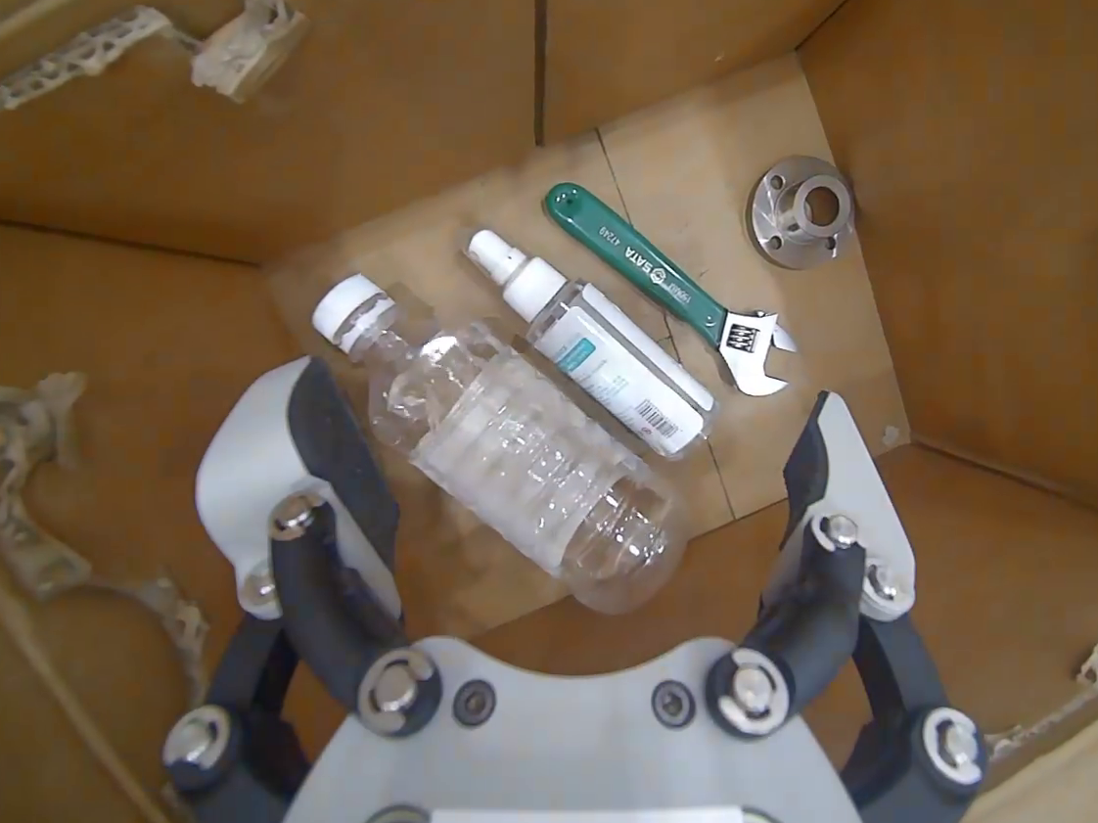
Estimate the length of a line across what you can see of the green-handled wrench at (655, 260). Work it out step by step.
True span ~ 13.8 cm
Opposite edges: (571, 183), (766, 360)
Span in the image = sqrt((766 - 571)**2 + (360 - 183)**2) = 263 px
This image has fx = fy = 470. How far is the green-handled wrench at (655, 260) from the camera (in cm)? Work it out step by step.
Depth = focal length * true span / span in the image = 470 * 13.8 / 263 = 24.7 cm
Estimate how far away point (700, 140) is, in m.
0.246
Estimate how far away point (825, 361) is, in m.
0.264
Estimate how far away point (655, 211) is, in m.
0.247
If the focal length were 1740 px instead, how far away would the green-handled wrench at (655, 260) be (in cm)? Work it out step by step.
Depth = focal length * true span / span in the image = 1740 * 13.8 / 263 = 91.3 cm
